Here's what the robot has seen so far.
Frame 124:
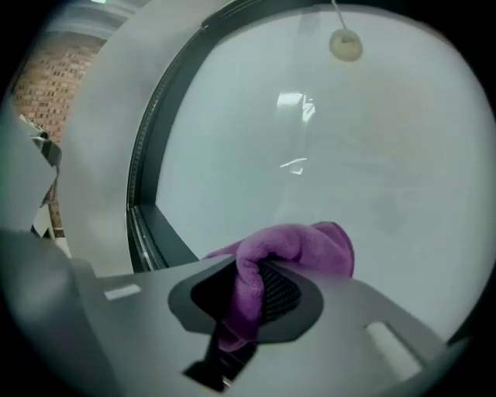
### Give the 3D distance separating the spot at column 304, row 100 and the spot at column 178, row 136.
323mm

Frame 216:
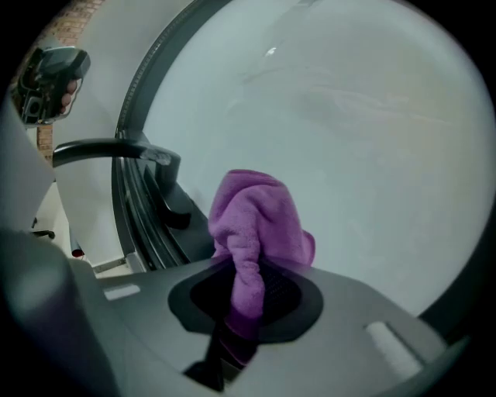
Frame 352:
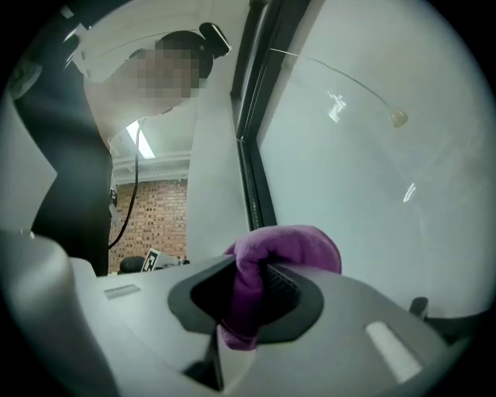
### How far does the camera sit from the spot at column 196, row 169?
588mm

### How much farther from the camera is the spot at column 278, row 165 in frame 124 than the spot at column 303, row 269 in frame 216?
68mm

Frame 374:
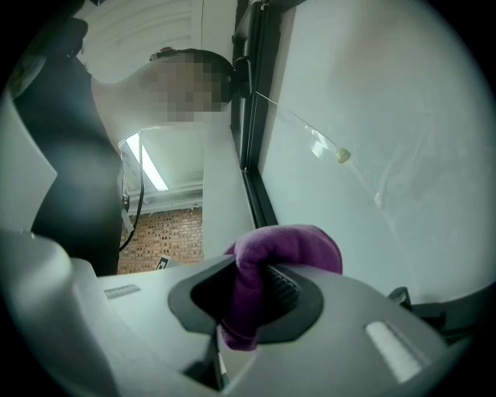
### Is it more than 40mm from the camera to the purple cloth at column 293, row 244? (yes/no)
Yes

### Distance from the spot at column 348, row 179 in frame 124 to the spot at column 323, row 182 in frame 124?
26mm

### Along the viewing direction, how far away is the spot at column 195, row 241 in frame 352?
464mm

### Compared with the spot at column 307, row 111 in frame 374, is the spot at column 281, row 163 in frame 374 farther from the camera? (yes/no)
Yes

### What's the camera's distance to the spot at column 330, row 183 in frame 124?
107mm

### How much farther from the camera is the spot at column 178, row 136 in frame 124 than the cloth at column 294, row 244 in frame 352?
193mm

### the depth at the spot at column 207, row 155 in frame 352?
630mm

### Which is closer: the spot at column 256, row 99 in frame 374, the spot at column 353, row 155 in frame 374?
The spot at column 353, row 155 in frame 374

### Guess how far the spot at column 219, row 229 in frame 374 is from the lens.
619mm

